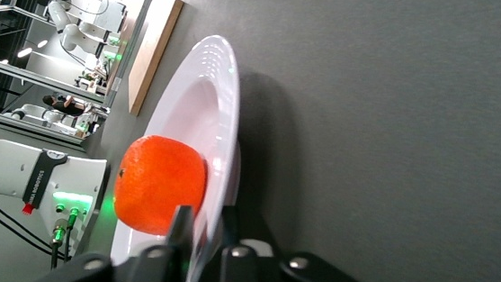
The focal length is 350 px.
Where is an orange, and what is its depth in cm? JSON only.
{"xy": [161, 177], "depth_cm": 21.9}
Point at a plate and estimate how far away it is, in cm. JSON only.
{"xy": [195, 113], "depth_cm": 28.7}
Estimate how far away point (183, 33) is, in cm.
53.6
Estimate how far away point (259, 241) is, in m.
0.171
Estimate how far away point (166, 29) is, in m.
0.649
